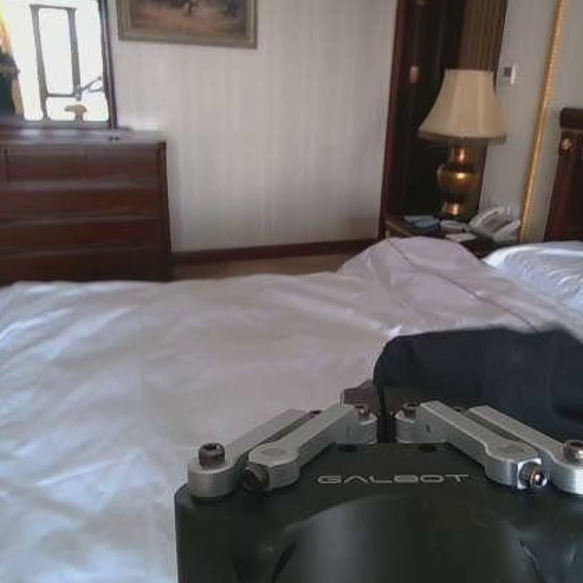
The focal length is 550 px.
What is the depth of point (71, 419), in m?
1.024
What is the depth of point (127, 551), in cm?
75.1
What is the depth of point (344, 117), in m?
3.691
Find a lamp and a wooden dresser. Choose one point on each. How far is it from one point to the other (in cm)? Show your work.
Lamp: pixel (465, 118), depth ≈ 250.3 cm
Wooden dresser: pixel (28, 204), depth ≈ 271.2 cm
Gap across the image ≈ 216.5 cm
Depth gap = 271.2 - 250.3 = 20.9 cm
Straight-line distance = √(gap across the image² + depth gap²) = √(216.5² + 20.9²) = 217.5 cm
